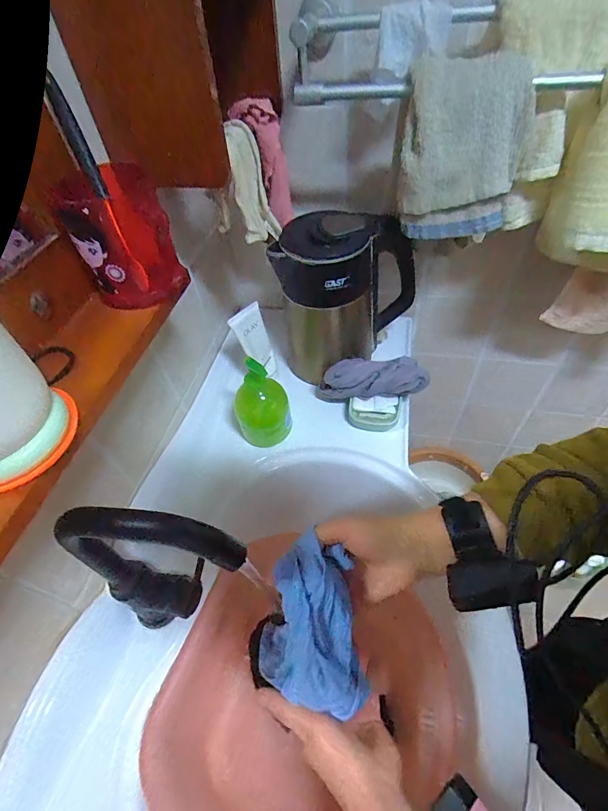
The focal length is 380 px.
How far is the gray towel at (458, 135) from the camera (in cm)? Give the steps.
Endpoints: (465, 57), (465, 237)
True span ≈ 21.1 cm
Span in pixels = 237 - 57 = 180 px
Depth = focal length × true span / span in pixels = 380 × 21.1 / 180 = 44.5 cm
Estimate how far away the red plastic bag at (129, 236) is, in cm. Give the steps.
Endpoints: (77, 171), (157, 305)
True span ≈ 14.5 cm
Span in pixels = √((157 - 77)² + (305 - 171)²) = 156 px
Depth = focal length × true span / span in pixels = 380 × 14.5 / 156 = 35.3 cm
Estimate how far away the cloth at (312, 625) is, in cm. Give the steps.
Endpoints: (311, 529), (335, 719)
True span ≈ 17.6 cm
Span in pixels = √((335 - 311)² + (719 - 529)²) = 192 px
Depth = focal length × true span / span in pixels = 380 × 17.6 / 192 = 34.8 cm
